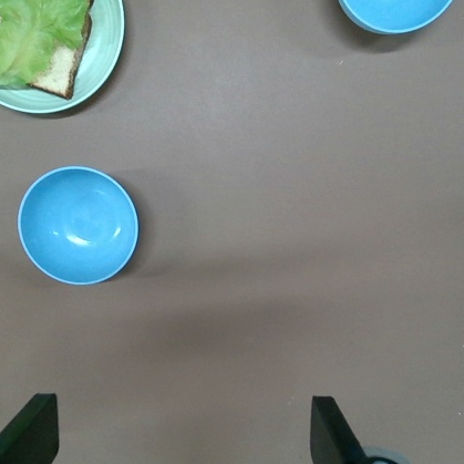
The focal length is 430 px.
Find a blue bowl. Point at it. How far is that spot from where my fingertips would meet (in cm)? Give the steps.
Where the fingertips would meet: at (186, 405), depth: about 16.4 cm
Blue bowl: at (79, 222), depth: about 51.8 cm
Forward = object depth - fingertip depth = 51.8 - 16.4 = 35.4 cm
Right of the fingertips: about -15.2 cm
Down from the fingertips: about -8.7 cm
Straight-line distance = sqrt(forward^2 + right^2 + down^2) = sqrt(35.4^2 + (-15.2)^2 + (-8.7)^2) = 39.5 cm
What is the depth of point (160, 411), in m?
0.580
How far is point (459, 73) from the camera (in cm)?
50.3
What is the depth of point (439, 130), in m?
0.514
